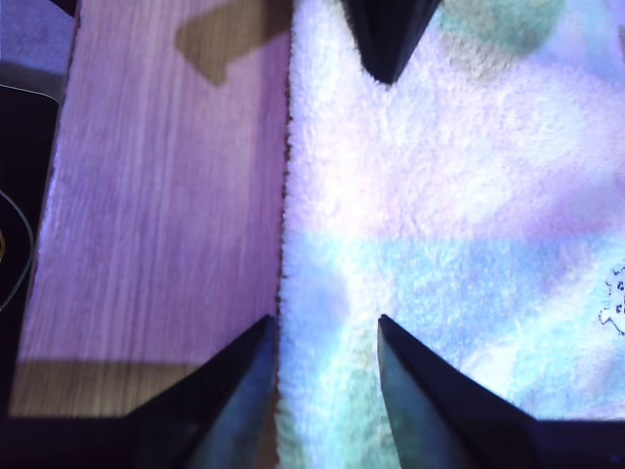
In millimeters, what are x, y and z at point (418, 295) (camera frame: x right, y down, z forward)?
(34, 20, 151)

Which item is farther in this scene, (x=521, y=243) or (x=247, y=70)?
(x=521, y=243)

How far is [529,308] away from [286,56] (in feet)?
0.42

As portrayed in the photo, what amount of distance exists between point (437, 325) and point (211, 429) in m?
0.10

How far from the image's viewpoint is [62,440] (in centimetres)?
5.4

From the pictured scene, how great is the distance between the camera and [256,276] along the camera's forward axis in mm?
135

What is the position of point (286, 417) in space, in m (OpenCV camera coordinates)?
(-0.009, 0.052, 0.127)

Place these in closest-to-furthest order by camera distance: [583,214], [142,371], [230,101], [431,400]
[431,400] → [142,371] → [230,101] → [583,214]

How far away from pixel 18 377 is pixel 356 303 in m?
0.09

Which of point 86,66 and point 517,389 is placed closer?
point 86,66

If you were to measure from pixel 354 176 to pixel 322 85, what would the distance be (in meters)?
0.03

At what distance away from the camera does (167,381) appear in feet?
0.40

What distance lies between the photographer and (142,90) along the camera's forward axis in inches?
5.02

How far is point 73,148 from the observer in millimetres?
118

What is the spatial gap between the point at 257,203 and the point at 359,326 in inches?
2.00

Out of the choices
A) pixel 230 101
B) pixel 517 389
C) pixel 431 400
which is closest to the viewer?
pixel 431 400

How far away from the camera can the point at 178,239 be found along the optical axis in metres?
0.13

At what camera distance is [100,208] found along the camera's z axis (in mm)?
119

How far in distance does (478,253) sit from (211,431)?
0.394 feet

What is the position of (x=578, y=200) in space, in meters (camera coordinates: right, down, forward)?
(0.112, -0.015, 0.191)

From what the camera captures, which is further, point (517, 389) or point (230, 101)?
point (517, 389)

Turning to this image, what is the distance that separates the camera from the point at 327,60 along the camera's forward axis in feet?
0.49

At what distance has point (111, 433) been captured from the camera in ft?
0.18
